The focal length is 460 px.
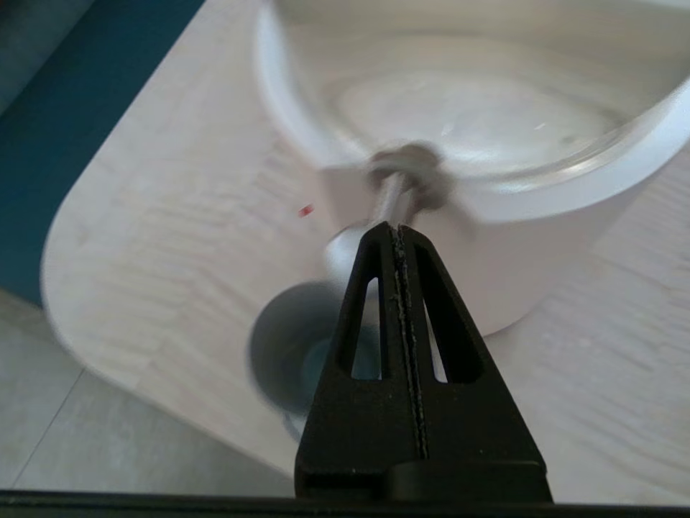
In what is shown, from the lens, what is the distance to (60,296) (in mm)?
451

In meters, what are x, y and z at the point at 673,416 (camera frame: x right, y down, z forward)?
(0.247, 0.118, 0.335)

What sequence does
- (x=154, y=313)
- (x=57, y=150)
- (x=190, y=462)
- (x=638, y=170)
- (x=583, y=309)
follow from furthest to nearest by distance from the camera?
(x=190, y=462), (x=57, y=150), (x=154, y=313), (x=583, y=309), (x=638, y=170)

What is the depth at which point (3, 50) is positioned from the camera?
36.29 inches

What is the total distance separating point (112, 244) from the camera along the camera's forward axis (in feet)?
1.520

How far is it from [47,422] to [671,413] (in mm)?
1365

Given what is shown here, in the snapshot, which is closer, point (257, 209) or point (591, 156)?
point (591, 156)

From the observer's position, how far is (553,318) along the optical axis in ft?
1.232

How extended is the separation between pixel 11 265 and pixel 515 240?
93.1 centimetres

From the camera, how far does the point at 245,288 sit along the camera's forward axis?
0.425m

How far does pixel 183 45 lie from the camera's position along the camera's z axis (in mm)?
548

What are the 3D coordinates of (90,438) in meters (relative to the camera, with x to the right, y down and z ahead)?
(-0.641, 0.452, 1.155)

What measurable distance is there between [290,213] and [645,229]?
31.7cm

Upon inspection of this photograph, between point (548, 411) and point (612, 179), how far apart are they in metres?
0.243

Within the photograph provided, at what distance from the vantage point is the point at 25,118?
956 millimetres

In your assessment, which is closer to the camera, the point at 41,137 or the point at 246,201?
the point at 246,201

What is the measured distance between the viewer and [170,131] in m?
0.505

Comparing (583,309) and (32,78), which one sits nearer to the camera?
(583,309)

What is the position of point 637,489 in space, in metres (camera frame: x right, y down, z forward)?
(0.212, 0.167, 0.323)

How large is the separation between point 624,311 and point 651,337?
0.027 metres

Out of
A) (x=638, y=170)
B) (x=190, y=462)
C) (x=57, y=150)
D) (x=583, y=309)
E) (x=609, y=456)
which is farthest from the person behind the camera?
(x=190, y=462)

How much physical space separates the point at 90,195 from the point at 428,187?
0.455m

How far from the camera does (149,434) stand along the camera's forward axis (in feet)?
3.722
